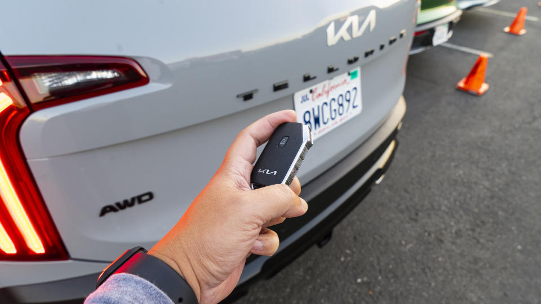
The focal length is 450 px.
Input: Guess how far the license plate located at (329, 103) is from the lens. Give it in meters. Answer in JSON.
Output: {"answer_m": 1.61}
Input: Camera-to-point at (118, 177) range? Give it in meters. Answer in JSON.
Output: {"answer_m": 1.18}
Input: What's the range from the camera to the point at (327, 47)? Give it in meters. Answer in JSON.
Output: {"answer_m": 1.42}
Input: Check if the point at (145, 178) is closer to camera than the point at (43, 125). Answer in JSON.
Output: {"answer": false}
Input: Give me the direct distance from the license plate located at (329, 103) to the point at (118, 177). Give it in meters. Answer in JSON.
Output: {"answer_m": 0.79}
